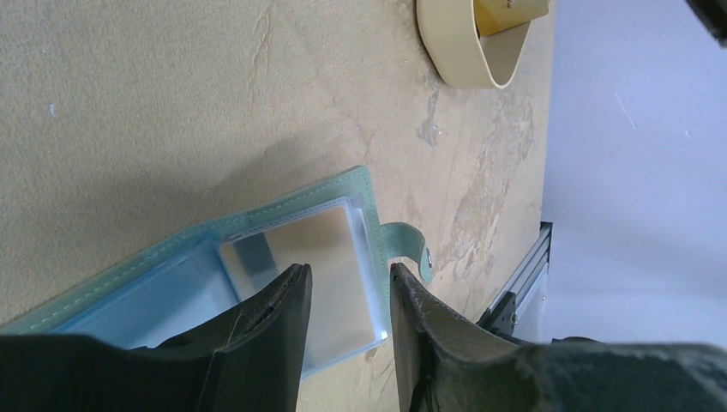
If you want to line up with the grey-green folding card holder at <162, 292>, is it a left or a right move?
Confirmed: left.
